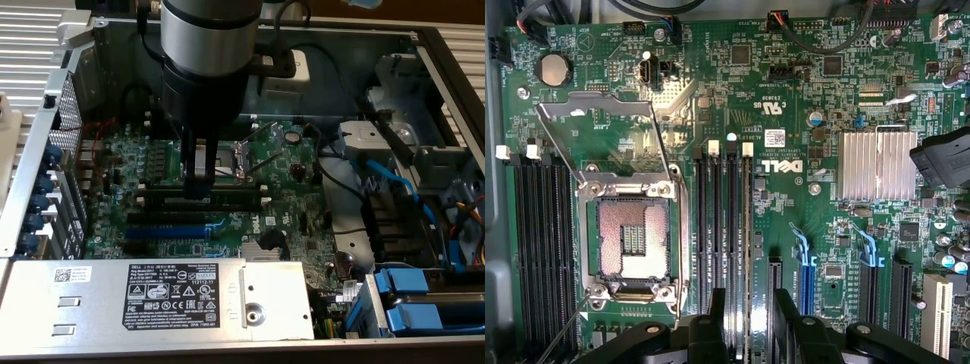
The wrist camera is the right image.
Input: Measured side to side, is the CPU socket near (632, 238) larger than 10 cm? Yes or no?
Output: No
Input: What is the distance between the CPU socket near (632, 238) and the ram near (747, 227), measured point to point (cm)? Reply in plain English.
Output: It comes to 7.9 cm.
